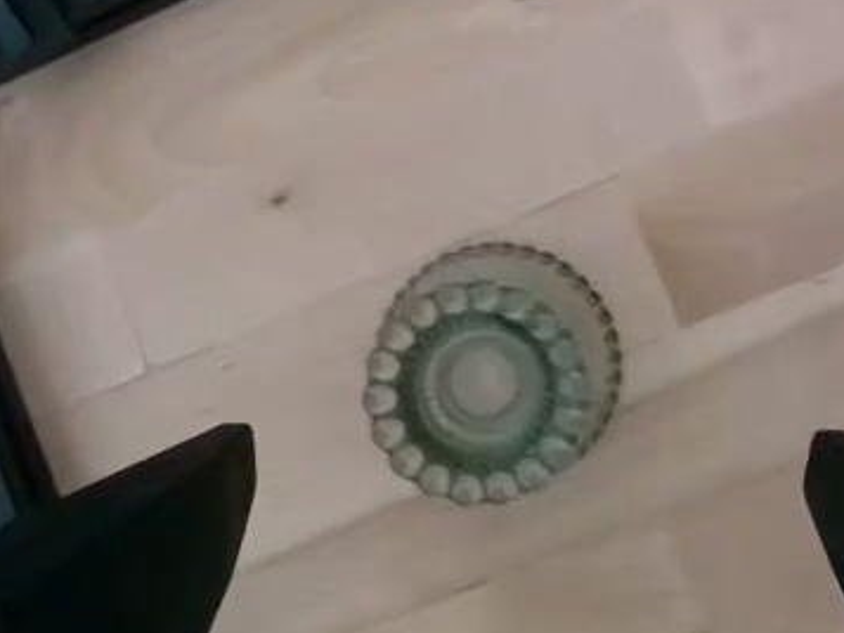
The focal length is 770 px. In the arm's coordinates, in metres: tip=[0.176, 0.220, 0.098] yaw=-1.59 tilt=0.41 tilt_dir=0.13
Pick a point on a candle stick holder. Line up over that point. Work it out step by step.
Candle stick holder: at (488, 374)
Spot straight below the gripper: (524, 444)
Offset right in the picture ≈ -0.006 m
Offset up in the picture ≈ 0.013 m
Picture right, in the arm's axes = (cos(yaw), sin(yaw)) = (cos(-1.59), sin(-1.59)) = (-0.019, -1.000)
Picture up, in the arm's axes = (-sin(yaw), cos(yaw)) = (1.000, -0.019)
Move = offset right * picture right + offset up * picture up = -0.006 * (-0.019, -1.000) + 0.013 * (1.000, -0.019) = (0.013, 0.006) m
New position = tip + move = (0.176, 0.220) + (0.013, 0.006) = (0.189, 0.226) m
Distance to move = sqrt(0.013^2 + 0.006^2) = 0.014 m
Lined up to begin with (within 0.02 m)? 0.014 < 0.02, so yes
